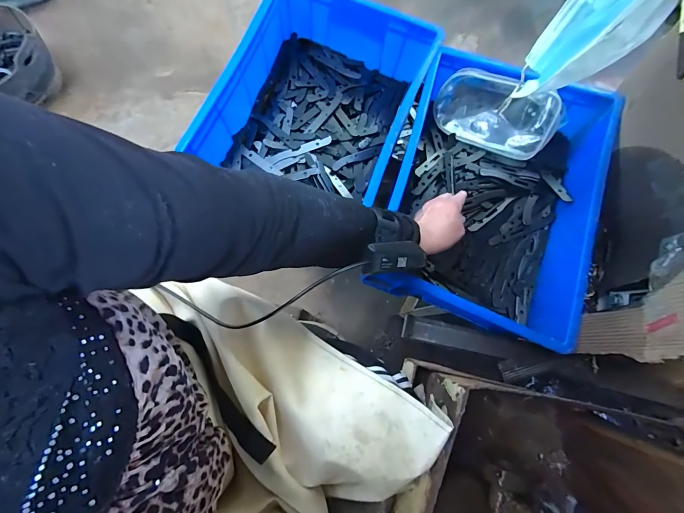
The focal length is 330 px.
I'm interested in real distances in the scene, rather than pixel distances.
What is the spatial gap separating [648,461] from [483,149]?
476mm

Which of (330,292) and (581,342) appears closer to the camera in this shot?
(581,342)

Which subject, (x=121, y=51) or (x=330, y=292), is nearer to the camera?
(x=330, y=292)

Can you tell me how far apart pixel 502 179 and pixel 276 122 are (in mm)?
416

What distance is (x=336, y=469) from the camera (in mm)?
346

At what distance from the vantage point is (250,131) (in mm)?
604

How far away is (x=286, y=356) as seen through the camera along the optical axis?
369mm

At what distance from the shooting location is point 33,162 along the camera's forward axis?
0.13 m

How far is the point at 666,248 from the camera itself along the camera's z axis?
37.8 centimetres

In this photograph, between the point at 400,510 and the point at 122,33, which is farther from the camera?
the point at 122,33

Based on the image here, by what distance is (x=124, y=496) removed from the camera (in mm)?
175

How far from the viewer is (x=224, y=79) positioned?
0.50 meters

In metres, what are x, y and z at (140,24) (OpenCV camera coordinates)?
(-0.871, -1.003, 1.421)

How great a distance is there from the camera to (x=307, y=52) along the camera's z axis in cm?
66.3

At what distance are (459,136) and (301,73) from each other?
1.082 ft

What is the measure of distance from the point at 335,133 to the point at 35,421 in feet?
1.84

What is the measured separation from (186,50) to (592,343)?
1.79 meters

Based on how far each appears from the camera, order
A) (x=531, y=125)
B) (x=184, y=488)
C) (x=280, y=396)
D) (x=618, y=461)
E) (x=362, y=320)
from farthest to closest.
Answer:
(x=362, y=320) > (x=531, y=125) > (x=618, y=461) > (x=280, y=396) > (x=184, y=488)

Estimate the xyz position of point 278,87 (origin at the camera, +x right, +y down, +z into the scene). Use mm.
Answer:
(-121, -322, 627)

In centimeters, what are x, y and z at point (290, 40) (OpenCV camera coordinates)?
(-10.3, -43.4, 66.0)

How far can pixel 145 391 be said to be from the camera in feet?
0.64

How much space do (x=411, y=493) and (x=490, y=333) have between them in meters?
0.25

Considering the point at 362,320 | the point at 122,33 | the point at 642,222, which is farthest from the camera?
the point at 122,33
